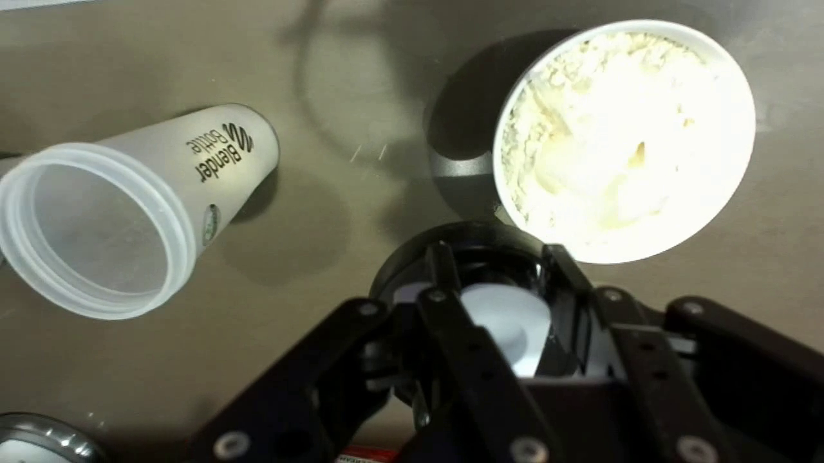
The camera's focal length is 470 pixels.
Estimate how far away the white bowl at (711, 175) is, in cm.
32.4
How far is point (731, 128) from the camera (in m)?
0.30
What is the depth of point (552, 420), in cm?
8.7
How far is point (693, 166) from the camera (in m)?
0.32
